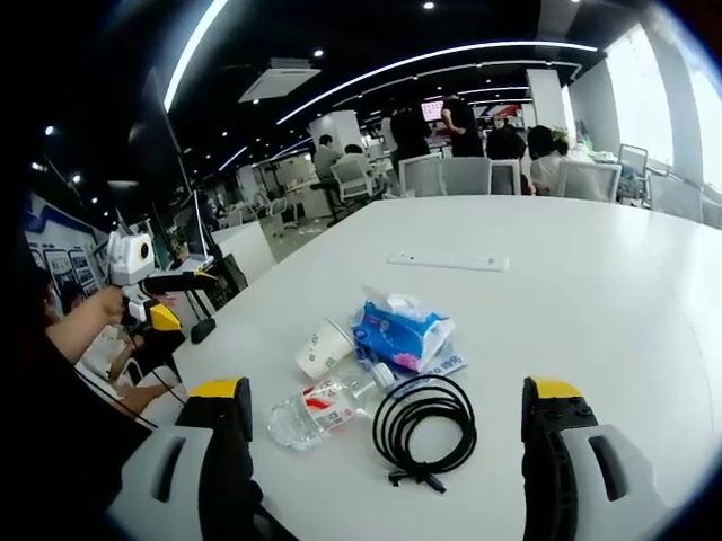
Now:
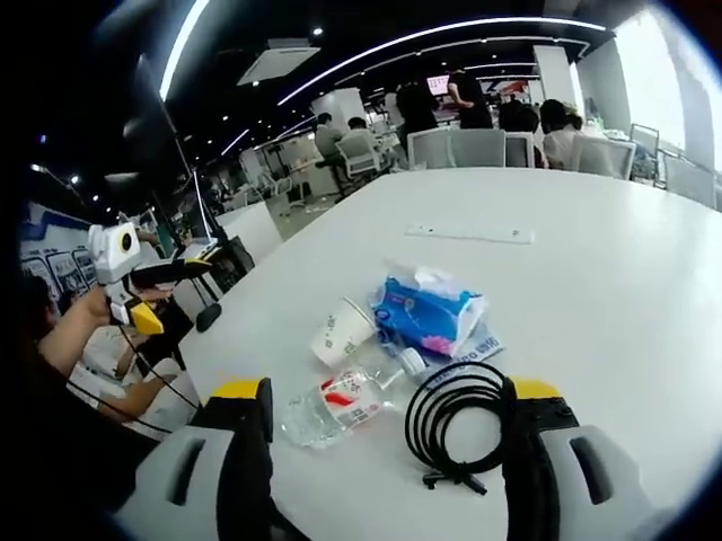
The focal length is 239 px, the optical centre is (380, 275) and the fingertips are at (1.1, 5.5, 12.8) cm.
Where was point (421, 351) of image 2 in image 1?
[392, 366]
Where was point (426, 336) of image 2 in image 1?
[397, 353]
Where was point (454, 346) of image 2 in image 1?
[420, 363]
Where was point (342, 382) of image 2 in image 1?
[321, 390]
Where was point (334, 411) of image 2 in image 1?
[313, 414]
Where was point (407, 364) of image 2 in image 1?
[378, 376]
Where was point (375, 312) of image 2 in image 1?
[354, 332]
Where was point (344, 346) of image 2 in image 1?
[325, 361]
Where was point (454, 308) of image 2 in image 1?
[420, 329]
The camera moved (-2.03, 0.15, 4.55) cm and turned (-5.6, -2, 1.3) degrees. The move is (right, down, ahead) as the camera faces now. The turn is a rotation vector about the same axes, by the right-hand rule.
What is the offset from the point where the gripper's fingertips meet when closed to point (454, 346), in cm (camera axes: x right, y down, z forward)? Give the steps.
Same point in image 1: (420, 363)
Lens distortion: too large to triangulate
Estimated depth ≈ 26.1 cm
Right of the camera ≈ 8.6 cm
Down from the camera ≈ 8.3 cm
Offset = (right, down, depth) - fingertips = (8.6, 8.3, 26.1) - (1.1, 5.5, 12.8) = (7.5, 2.8, 13.3) cm
Would closing now pinch that exact spot? no
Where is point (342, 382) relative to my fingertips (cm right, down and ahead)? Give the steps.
Same point in image 1: (321, 390)
Lens distortion: too large to triangulate
Estimated depth ≈ 23.1 cm
Right of the camera ≈ -4.0 cm
Down from the camera ≈ 11.2 cm
Offset = (right, down, depth) - fingertips = (-4.0, 11.2, 23.1) - (1.1, 5.5, 12.8) = (-5.1, 5.7, 10.3) cm
Would closing now pinch that exact spot? no
